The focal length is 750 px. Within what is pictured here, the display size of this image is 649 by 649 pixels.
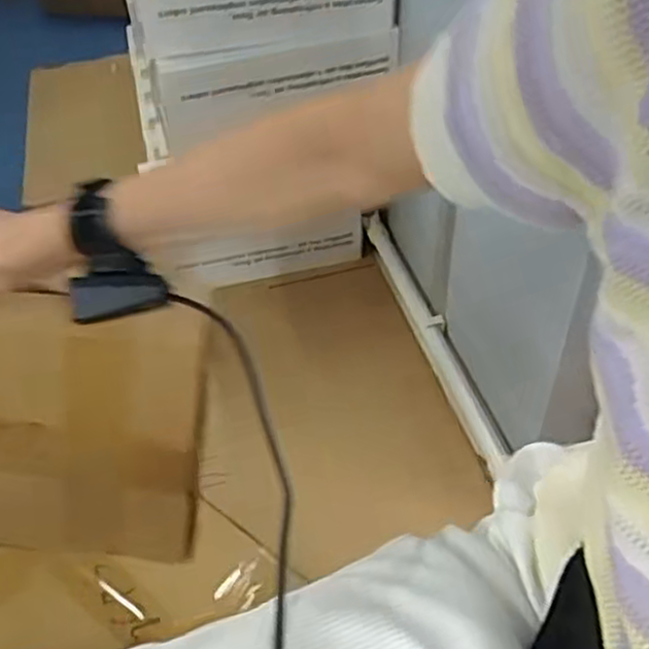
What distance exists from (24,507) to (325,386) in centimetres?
45.3

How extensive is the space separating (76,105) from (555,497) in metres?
1.588

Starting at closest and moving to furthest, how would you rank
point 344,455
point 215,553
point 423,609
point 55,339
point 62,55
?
point 423,609
point 55,339
point 215,553
point 344,455
point 62,55

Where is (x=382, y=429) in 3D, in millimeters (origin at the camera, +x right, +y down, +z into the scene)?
(74, 133, 1003)

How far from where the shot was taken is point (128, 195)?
49.6 centimetres

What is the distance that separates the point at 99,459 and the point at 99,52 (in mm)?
1591

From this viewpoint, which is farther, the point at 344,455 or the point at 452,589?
the point at 344,455

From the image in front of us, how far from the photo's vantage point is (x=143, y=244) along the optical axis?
19.98 inches

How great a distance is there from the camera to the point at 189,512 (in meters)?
0.663

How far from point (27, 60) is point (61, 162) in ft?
1.235

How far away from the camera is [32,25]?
1.911 meters

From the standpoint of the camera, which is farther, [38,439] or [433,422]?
[433,422]

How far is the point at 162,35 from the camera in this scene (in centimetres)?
92.6

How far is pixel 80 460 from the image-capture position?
0.642m

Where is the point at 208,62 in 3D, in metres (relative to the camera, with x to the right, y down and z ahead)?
(-0.155, -0.349, 0.960)

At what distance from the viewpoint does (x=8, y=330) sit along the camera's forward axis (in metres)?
0.585

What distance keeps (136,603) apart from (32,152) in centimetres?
118.2

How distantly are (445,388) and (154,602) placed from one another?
51.8 centimetres

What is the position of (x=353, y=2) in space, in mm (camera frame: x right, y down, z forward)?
(39, -426, 959)

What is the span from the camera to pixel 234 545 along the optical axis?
33.09 inches

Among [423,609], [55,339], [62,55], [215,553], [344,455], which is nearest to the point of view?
[423,609]

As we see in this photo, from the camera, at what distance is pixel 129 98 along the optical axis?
1727mm

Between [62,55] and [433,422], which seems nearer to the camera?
[433,422]
